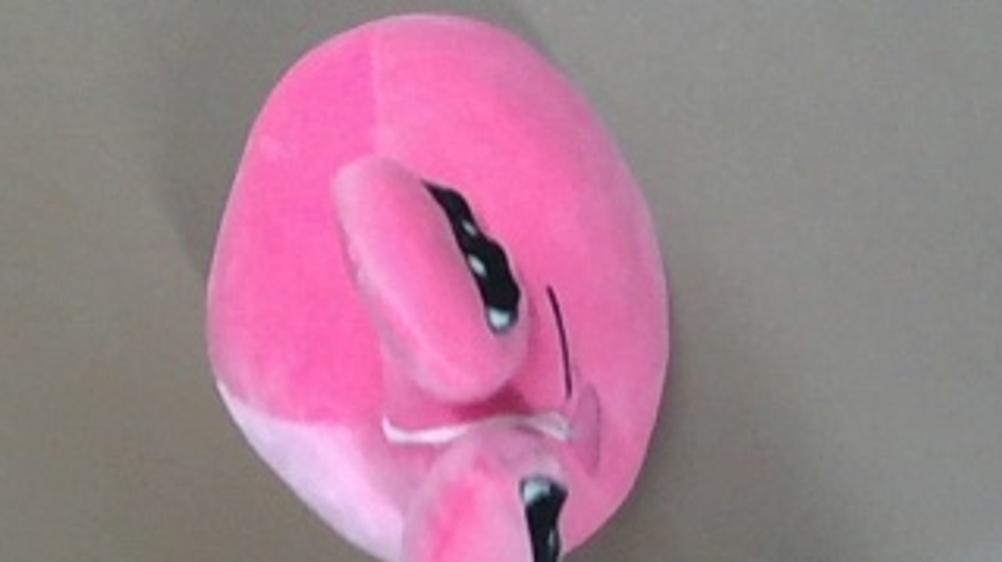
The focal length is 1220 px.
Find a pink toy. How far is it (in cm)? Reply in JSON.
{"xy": [441, 281], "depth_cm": 27.0}
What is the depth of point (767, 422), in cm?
44.9
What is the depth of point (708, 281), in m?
0.439
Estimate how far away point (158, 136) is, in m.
0.454
